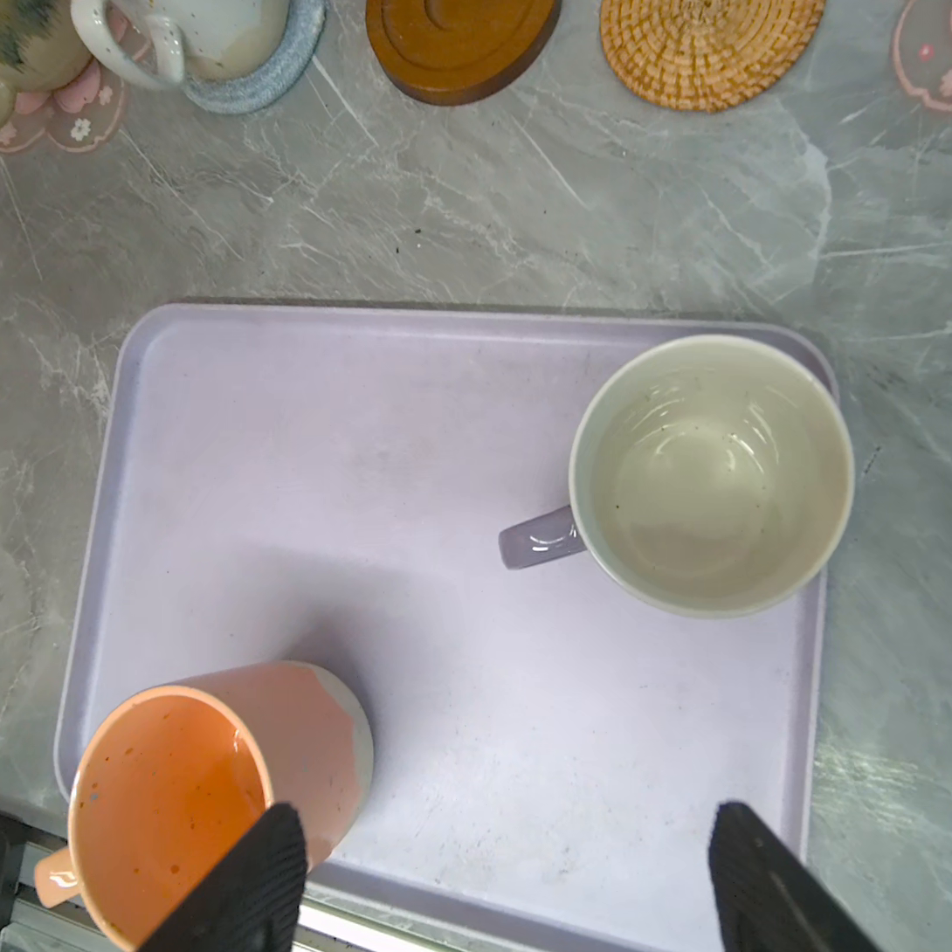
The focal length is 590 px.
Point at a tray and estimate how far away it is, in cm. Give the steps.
Location: (330, 450)
Endpoints: (86, 554), (816, 675)
Span in pixels = √((816 - 86)² + (675 - 554)²) = 740 px
Physical span ≈ 38.4 cm
Distance = focal length × physical span / span in pixels = 590 × 38.4 / 740 = 30.6 cm
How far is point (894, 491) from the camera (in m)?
0.255
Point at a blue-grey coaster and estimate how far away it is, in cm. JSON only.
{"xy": [249, 93], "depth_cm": 35.0}
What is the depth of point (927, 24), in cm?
27.0
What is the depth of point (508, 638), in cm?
28.5
